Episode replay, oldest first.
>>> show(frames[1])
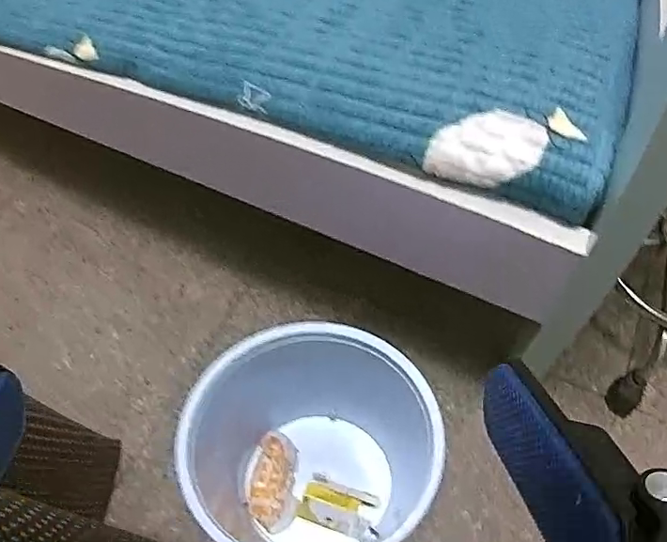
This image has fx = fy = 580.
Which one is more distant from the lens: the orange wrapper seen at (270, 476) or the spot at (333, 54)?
the orange wrapper seen at (270, 476)
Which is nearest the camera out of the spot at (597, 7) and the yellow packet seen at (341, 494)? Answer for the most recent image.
the spot at (597, 7)
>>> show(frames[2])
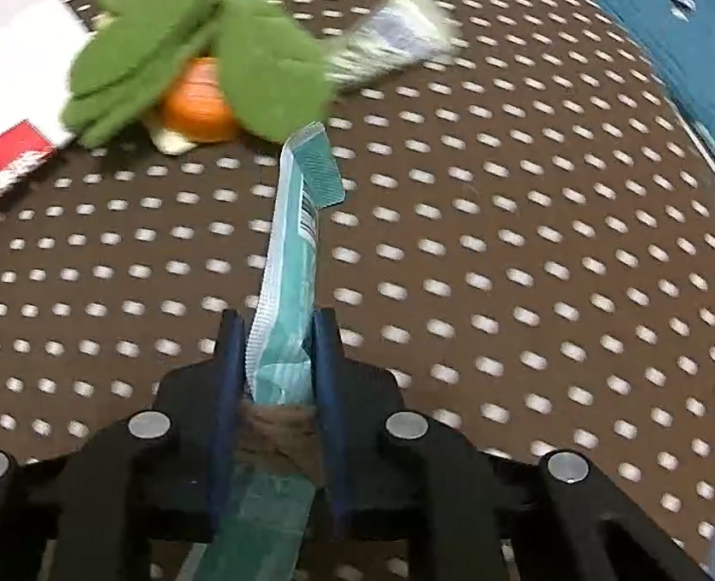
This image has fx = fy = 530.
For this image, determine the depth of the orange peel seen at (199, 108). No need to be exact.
15 centimeters
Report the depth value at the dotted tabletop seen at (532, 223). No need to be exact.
15 centimeters
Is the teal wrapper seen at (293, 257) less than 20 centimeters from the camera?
yep
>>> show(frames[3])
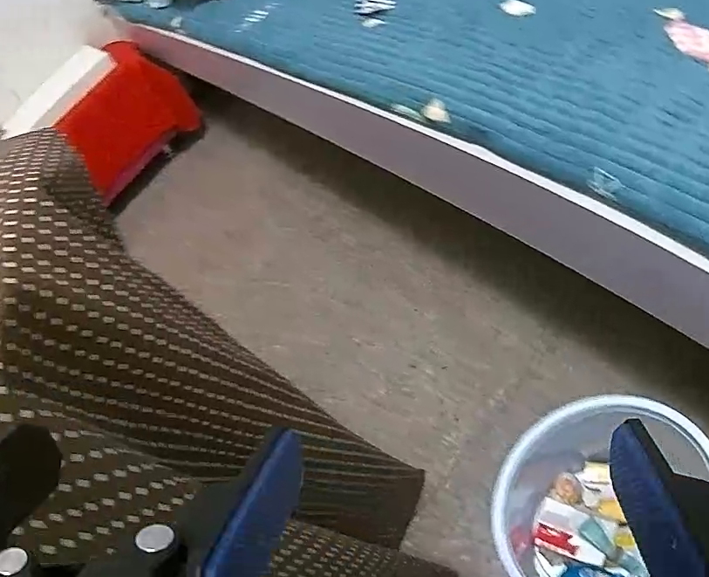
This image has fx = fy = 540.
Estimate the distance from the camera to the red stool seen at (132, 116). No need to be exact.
134 centimeters
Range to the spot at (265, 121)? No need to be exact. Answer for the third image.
146 centimeters
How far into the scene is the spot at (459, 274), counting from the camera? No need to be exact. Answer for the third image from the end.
55 centimeters
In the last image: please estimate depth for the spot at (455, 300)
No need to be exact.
95 centimeters
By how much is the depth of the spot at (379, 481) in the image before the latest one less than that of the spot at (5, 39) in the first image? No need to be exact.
53 centimeters
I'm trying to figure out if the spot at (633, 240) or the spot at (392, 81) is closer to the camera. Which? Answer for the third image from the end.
the spot at (633, 240)
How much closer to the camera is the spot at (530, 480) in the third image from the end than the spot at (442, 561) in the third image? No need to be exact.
63 centimeters
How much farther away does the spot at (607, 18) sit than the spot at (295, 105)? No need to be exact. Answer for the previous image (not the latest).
4 centimeters
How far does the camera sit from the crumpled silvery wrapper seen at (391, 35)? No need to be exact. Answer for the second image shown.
17 centimeters
